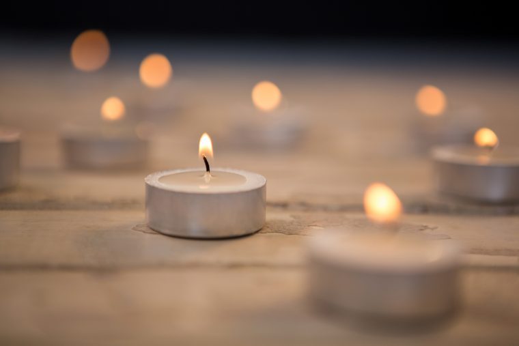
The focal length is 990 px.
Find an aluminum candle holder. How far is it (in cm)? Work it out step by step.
Pixel: (205, 203)
Edge pixels: (146, 203), (265, 203)
Size in pixels = 265 - 146 = 119 px
True size ≈ 3.7 cm
Depth = focal length × true size / size in pixels = 990 × 3.7 / 119 = 30.8 cm
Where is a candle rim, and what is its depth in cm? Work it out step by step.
Pixel: (381, 265)
Edge pixels: (309, 247), (457, 262)
Size in pixels = √((457 - 309)² + (262 - 247)²) = 149 px
True size ≈ 3.9 cm
Depth = focal length × true size / size in pixels = 990 × 3.9 / 149 = 25.9 cm
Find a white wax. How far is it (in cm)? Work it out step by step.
Pixel: (205, 181)
Edge pixels: (147, 179), (264, 181)
Size in pixels = √((264 - 147)² + (181 - 179)²) = 117 px
True size ≈ 3.8 cm
Depth = focal length × true size / size in pixels = 990 × 3.8 / 117 = 32.2 cm
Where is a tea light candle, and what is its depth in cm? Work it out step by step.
Pixel: (384, 269)
Edge pixels: (310, 252), (456, 286)
Size in pixels = √((456 - 310)² + (286 - 252)²) = 150 px
True size ≈ 3.8 cm
Depth = focal length × true size / size in pixels = 990 × 3.8 / 150 = 25.1 cm
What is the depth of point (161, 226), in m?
0.312
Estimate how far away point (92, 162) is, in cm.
41.1
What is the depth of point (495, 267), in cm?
29.3
